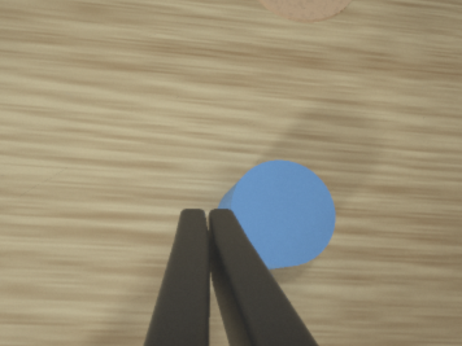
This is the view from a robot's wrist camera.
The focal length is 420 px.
<question>Checking alignment with the cylinder: does the arm go left or right?</question>
<answer>right</answer>
<question>Checking alignment with the surface at [335, 328]: does the arm go left or right?</question>
<answer>right</answer>
<question>Checking alignment with the surface at [402, 40]: does the arm go left or right?</question>
<answer>right</answer>
<question>wrist cam says up or down from the gripper's centerline for the surface at [335, 328]?</question>
<answer>down</answer>
<question>Quick one: in the hand's frame, is the surface at [402, 40] up or down from the tool line, and how far? Roughly is fine.</question>
<answer>up by 6 centimetres</answer>
<question>Tell me how far into the scene the cylinder sits, measured from the camera. Roughly is fine.</question>
<answer>23 centimetres</answer>
<question>How far does the TCP still need to travel forward to reach the level of the surface at [335, 328]? Roughly is fine.</question>
<answer>9 centimetres</answer>
